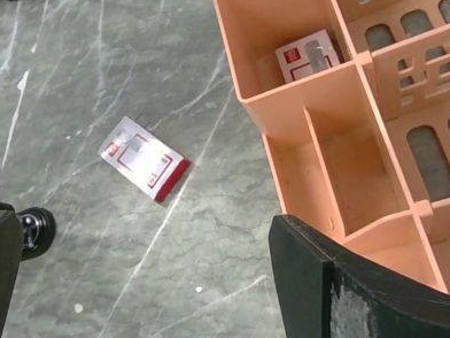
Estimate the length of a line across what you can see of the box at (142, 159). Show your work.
True span ≈ 3.8 cm
Edge pixels: (127, 180), (158, 139)
Apparent span = sqrt((158 - 127)^2 + (180 - 139)^2) = 51 px
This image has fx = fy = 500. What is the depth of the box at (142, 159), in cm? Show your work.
Distance = focal length * true span / apparent span = 500 * 3.8 / 51 = 37.3 cm
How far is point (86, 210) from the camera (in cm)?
40.0
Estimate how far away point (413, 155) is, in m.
0.30
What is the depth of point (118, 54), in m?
0.44
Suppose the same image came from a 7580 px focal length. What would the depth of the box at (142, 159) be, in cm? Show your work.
Distance = focal length * true span / apparent span = 7580 * 3.8 / 51 = 564.8 cm
